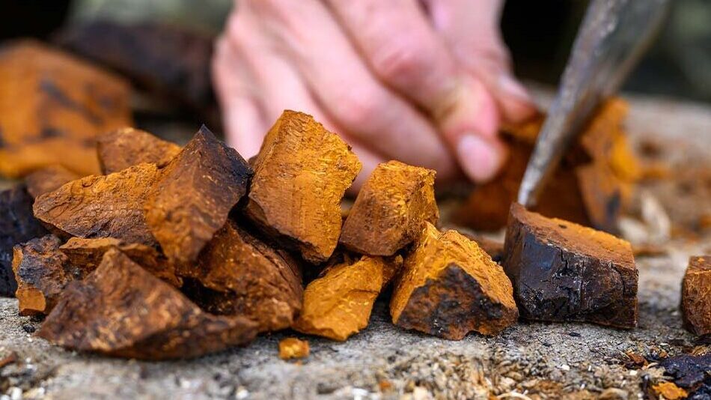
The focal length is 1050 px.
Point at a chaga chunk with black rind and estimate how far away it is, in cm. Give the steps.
Location: (137, 316)
Opposite edges: (56, 305), (255, 334)
Size in the image = √((255 - 56)² + (334 - 305)²) = 201 px
True size ≈ 4.8 cm
Distance = focal length · true size / size in the image = 1050 · 4.8 / 201 = 25.1 cm
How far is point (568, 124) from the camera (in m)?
0.355
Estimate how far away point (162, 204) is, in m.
0.255
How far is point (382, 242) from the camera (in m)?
0.270
